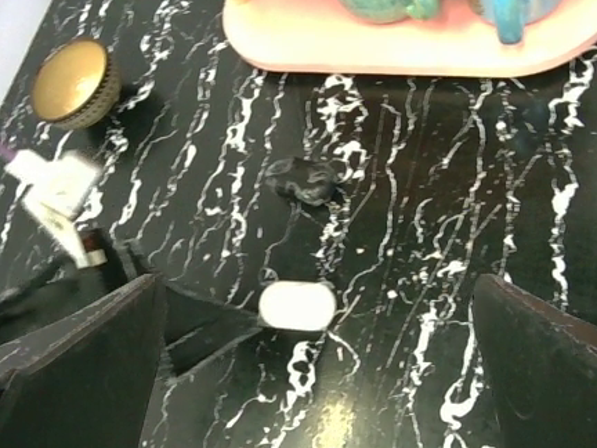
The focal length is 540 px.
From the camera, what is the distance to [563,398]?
9.2 centimetres

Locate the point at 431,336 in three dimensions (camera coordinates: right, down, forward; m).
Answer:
(0.105, 0.088, 0.422)

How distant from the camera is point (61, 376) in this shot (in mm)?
94

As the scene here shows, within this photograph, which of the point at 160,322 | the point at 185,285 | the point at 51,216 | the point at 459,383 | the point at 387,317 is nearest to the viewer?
the point at 160,322

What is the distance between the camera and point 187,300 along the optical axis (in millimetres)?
367

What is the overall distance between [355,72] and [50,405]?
1.570 ft

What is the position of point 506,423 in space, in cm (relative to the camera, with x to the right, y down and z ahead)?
(4.8, 4.6, 12.2)

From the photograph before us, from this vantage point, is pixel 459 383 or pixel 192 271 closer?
pixel 459 383

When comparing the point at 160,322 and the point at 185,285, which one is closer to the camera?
the point at 160,322

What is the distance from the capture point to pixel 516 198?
43.2 centimetres

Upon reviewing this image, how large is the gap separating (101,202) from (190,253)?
5.69 inches

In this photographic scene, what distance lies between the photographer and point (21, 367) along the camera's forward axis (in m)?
0.087

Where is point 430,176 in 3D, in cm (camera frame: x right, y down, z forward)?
(11.6, -4.2, 46.9)

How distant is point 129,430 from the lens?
124 mm

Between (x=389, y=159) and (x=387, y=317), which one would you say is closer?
(x=387, y=317)

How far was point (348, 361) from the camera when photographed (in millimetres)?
441

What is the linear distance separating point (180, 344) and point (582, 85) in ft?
1.255

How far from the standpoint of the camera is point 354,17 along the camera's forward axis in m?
0.522

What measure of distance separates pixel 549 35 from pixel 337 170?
0.701ft

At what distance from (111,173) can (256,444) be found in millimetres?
346

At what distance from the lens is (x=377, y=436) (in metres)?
0.413

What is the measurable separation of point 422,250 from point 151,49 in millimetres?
435

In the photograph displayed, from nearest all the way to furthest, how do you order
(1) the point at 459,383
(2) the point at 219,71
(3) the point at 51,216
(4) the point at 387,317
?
(3) the point at 51,216, (1) the point at 459,383, (4) the point at 387,317, (2) the point at 219,71
